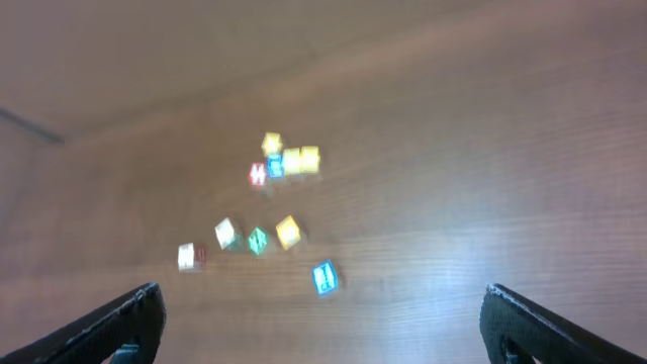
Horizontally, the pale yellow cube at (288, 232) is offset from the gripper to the left.
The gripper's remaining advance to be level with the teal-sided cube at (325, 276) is 27.0 centimeters.
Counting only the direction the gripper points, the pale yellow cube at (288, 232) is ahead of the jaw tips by 33.5 centimeters.
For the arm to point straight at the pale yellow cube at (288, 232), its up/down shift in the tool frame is 19.7 centimeters down.
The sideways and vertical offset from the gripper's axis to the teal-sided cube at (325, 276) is 0.4 centimeters right and 22.4 centimeters down.
